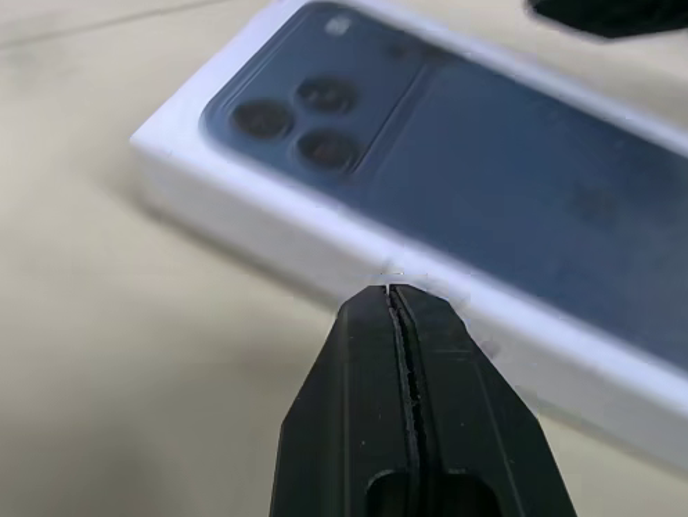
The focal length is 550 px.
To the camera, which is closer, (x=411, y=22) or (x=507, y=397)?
(x=507, y=397)

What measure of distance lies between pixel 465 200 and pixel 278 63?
0.062 m

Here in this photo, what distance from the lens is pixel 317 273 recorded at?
13.1cm

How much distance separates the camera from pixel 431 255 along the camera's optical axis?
4.50 inches

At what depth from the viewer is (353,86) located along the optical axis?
14.4cm

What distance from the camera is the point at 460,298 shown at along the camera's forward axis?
4.31 inches

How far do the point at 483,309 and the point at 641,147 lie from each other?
0.285ft

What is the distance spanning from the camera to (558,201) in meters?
0.131

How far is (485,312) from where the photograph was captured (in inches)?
4.27

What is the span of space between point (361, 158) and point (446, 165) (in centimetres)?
2.1

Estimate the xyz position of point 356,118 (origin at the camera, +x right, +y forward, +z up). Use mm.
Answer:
(3, 137, 35)

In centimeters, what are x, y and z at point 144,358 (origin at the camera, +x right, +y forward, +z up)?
(-4.7, 12.8, -2.3)

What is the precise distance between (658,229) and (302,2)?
0.392ft

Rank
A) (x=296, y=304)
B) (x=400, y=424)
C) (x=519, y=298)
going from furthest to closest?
(x=296, y=304), (x=519, y=298), (x=400, y=424)

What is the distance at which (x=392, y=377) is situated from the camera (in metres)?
0.067

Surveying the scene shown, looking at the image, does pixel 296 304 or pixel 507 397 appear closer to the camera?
pixel 507 397

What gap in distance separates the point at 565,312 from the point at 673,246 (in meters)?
0.041

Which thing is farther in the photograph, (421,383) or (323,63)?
(323,63)

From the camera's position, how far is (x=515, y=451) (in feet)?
0.198

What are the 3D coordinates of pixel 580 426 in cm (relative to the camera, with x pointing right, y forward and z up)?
(5.5, 12.8, -3.9)

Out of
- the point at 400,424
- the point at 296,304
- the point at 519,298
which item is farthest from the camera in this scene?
the point at 296,304

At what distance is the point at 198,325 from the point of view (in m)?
0.136

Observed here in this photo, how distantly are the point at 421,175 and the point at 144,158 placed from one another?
0.065m
